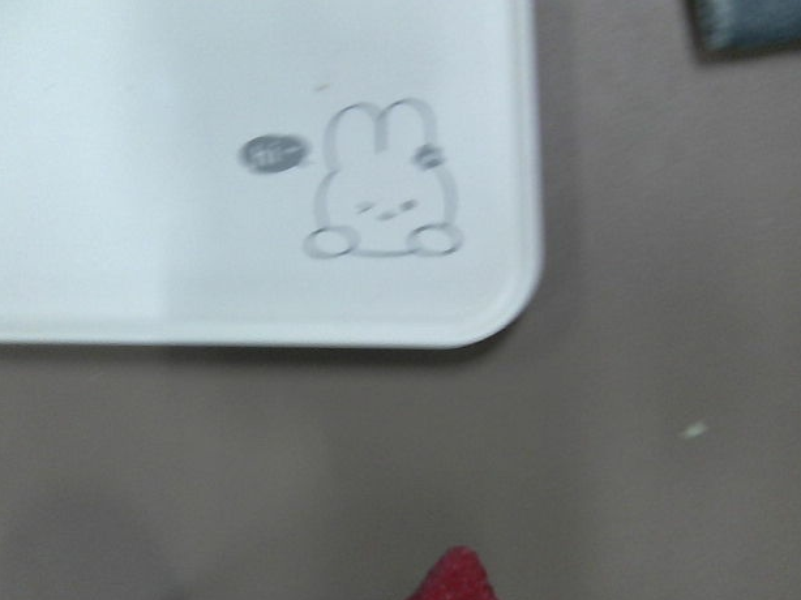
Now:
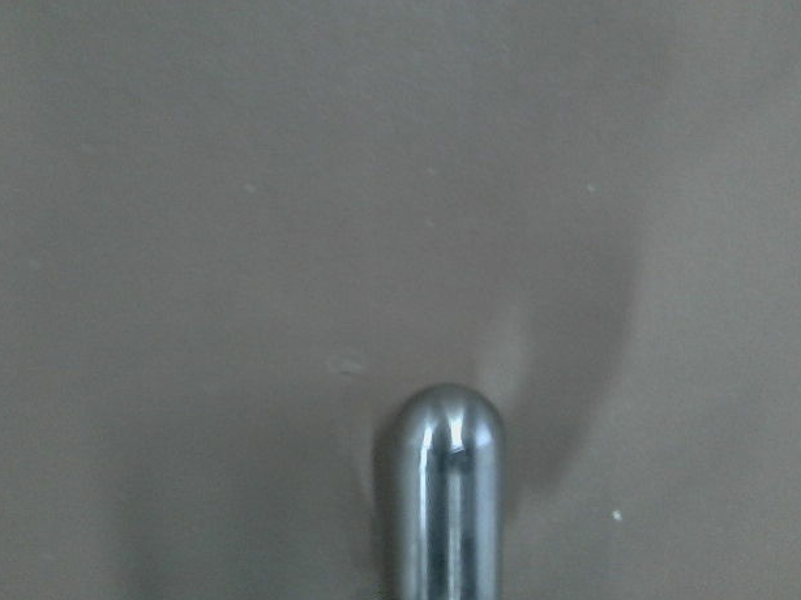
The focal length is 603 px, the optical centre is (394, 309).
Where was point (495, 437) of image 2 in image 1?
out of view
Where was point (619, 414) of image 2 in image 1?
out of view
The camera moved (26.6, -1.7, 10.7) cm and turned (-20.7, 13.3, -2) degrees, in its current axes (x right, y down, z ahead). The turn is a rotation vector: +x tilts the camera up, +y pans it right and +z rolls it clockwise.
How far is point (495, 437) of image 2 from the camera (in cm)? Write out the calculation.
Same point in image 1: out of view, so can't triangulate
Estimated depth: about 14.1 cm
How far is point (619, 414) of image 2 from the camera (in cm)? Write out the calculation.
Same point in image 1: out of view, so can't triangulate
Estimated depth: about 15.1 cm
